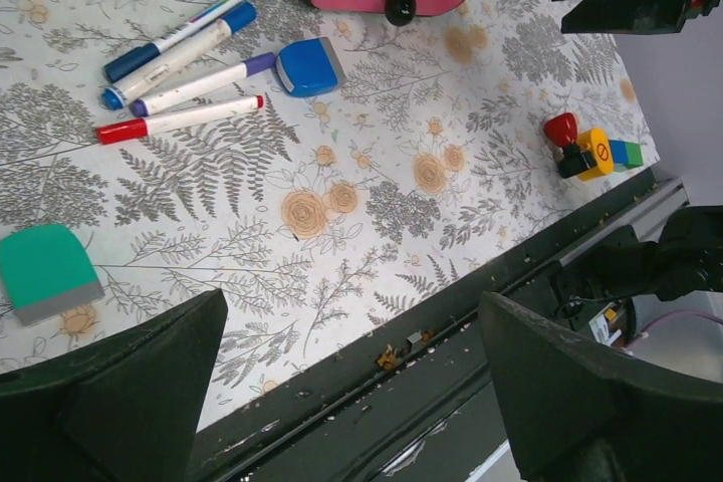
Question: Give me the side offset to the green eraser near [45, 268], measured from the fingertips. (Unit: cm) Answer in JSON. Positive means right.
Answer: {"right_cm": -18}

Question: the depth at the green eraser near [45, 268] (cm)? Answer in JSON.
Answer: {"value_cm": 24}

